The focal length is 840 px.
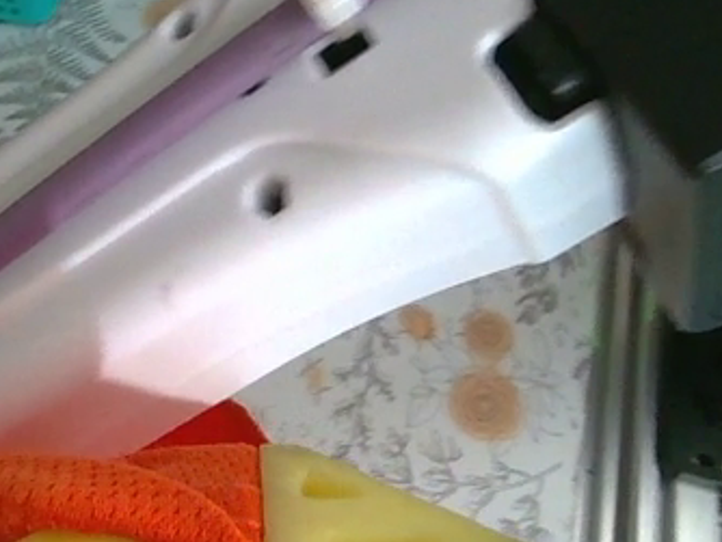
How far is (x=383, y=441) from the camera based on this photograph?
449 mm

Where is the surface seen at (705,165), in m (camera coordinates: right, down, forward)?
(0.039, -0.012, 0.100)

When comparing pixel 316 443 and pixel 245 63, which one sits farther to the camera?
pixel 316 443

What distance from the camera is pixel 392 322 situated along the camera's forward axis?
1.582 ft

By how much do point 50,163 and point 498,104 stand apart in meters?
0.07

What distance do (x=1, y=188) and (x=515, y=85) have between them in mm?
84

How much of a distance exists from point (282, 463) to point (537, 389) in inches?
15.93

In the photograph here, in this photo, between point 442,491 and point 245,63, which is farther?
point 442,491

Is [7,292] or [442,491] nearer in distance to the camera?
[7,292]

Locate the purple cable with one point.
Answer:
(165,124)

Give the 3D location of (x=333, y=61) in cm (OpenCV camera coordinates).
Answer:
(-0.4, -3.1, 12.1)

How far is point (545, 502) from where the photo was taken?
450 mm

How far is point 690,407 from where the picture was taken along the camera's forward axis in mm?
476

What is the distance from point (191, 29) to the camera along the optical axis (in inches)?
5.23

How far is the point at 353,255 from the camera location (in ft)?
0.41

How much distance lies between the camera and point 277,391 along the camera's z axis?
1.483 ft

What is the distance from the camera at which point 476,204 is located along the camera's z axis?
12.0 cm

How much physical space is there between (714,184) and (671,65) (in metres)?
0.01
